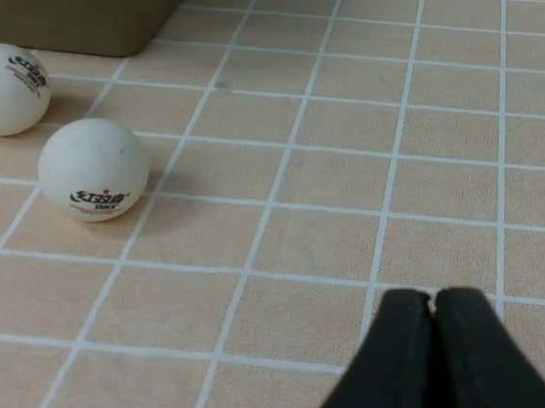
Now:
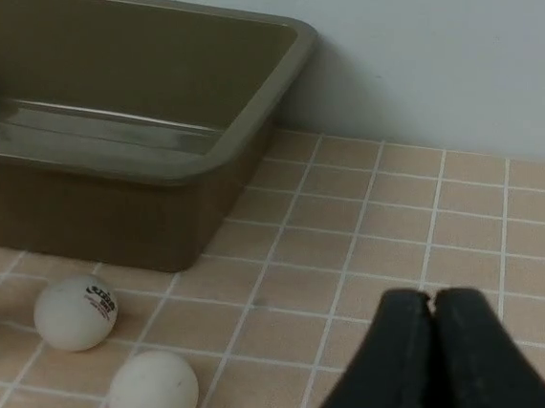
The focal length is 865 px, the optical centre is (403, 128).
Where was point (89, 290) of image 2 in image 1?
[12, 61]
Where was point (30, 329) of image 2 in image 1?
out of view
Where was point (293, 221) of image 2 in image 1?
[260, 6]
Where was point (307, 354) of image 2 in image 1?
[279, 134]
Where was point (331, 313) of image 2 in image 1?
[306, 94]
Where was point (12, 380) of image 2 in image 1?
out of view
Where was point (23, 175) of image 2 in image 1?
out of view
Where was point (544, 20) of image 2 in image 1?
out of view
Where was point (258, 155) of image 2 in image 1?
out of view
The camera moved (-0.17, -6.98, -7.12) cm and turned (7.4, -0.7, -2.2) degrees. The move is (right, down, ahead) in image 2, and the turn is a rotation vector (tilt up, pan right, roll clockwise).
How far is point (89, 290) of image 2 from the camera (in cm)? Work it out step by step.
Same point in image 1: (12, 61)
Lens distortion: small
Without the rotation = (12, 61) rotated by (-7.4, 0.7, 2.2) degrees = (26, 158)
Disparity in y = 158 - 290 = -132 px
Pixels from centre = 158 - 128 = 30 px
Depth = (focal length * move down - pixels from centre * move ahead) / disparity = (865 * (-6.98) - 30 * (-7.12)) / (-132) = (-6037.7 - (-213.6)) / (-132) = -5824.1 / (-132) = 44.1 cm
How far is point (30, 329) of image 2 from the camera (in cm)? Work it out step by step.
Same point in image 1: out of view, so can't triangulate
Depth by eye ≈ 47.2 cm
